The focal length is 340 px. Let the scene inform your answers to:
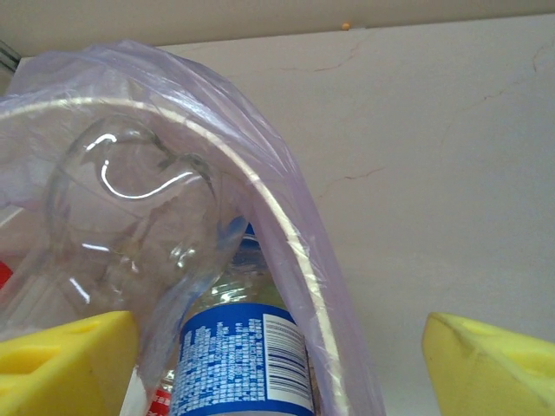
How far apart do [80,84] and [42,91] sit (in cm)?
1.6

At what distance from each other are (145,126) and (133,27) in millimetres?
560

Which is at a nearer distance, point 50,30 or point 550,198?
point 550,198

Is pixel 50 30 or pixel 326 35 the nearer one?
pixel 326 35

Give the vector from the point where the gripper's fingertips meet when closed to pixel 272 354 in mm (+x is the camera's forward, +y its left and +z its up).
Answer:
(28, 2, -19)

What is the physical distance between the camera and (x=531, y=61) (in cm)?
40.2

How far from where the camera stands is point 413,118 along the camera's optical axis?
0.42 metres

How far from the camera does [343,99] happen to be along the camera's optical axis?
1.483ft

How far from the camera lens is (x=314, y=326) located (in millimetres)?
87

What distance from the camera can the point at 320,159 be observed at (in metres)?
0.43

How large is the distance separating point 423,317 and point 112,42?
0.66 metres

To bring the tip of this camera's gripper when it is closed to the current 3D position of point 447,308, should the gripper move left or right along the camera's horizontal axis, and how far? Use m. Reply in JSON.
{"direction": "right", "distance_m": 0.172}

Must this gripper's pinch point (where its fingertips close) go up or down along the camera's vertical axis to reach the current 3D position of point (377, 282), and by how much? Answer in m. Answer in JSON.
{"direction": "down", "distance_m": 0.047}

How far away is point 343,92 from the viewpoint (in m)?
0.46

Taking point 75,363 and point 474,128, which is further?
point 474,128

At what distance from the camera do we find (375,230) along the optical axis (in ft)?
1.27

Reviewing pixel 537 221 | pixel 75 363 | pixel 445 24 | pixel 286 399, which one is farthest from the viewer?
pixel 445 24

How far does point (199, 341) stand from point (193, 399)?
2.1cm

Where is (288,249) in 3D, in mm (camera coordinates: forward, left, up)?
(96, -4, -12)

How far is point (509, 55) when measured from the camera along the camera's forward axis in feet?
1.35

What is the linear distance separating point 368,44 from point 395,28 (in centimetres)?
4.2

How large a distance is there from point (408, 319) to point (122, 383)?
0.32 meters

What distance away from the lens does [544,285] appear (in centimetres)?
32.7

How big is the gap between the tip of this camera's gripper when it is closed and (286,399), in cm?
3.5

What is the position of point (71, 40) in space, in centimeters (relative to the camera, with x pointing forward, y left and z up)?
(62.6, 37.9, 31.2)

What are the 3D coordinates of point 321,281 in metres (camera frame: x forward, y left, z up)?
(0.090, -0.012, -0.019)

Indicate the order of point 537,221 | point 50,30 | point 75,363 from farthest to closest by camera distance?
point 50,30 > point 537,221 > point 75,363
